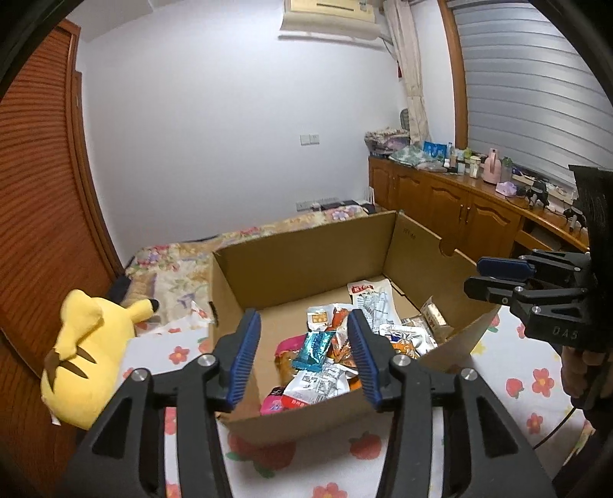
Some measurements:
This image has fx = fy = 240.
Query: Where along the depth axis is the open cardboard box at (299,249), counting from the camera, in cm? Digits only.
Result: 35.0
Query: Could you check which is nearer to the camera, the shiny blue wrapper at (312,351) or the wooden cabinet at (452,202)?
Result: shiny blue wrapper
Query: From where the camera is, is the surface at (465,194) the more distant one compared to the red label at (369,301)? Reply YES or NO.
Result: YES
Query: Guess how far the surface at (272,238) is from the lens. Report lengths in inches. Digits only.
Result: 13.0
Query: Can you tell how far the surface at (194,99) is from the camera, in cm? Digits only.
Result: 139.4
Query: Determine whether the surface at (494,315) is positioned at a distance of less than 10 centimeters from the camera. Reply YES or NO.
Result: NO
